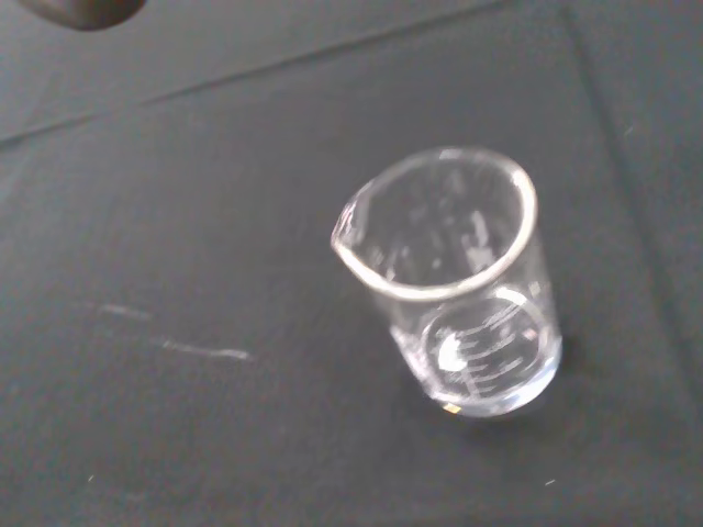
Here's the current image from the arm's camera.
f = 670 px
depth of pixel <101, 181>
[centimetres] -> About 50.6 centimetres.
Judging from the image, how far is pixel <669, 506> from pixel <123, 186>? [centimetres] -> About 40.2 centimetres.
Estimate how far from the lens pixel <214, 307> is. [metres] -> About 0.385 metres.
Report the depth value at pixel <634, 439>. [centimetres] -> About 26.3 centimetres.
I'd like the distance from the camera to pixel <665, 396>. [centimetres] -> About 27.0 centimetres.
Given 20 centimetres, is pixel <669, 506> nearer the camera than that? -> No.
